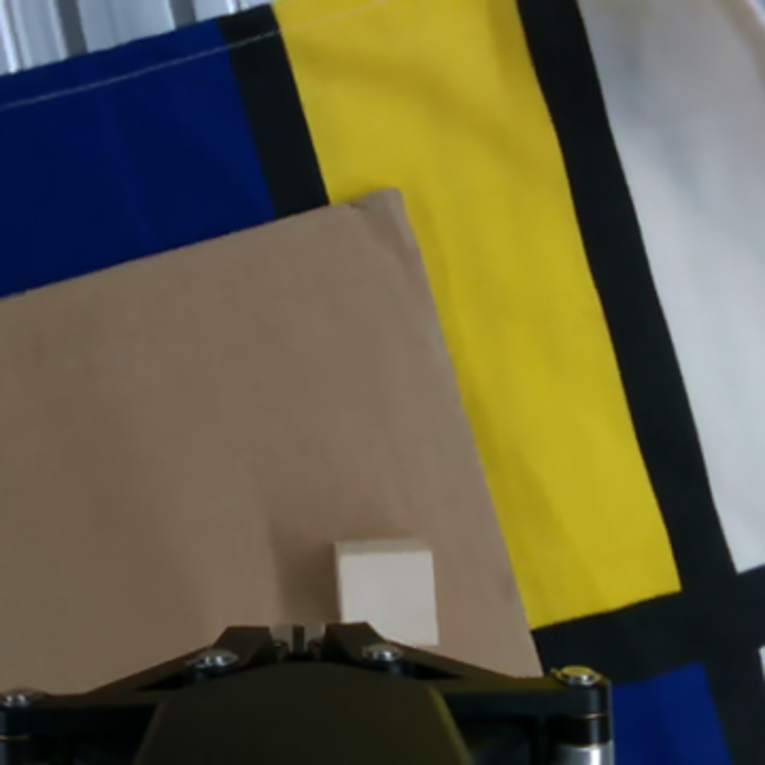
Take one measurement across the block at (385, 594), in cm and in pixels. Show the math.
Physical size ≈ 3.1 cm
Edge pixels: (339, 597), (434, 591)
Size in the image = √((434 − 339)² + (597 − 591)²) = 95 px
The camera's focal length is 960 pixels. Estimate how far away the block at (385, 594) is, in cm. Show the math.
Distance from the camera = focal length × physical size / size in the image = 960 × 3.1 / 95 = 31.3 cm
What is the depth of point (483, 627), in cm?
33.8
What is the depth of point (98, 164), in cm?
34.1
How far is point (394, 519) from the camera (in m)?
0.34
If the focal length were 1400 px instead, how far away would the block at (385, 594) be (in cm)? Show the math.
Distance from the camera = focal length × physical size / size in the image = 1400 × 3.1 / 95 = 45.7 cm
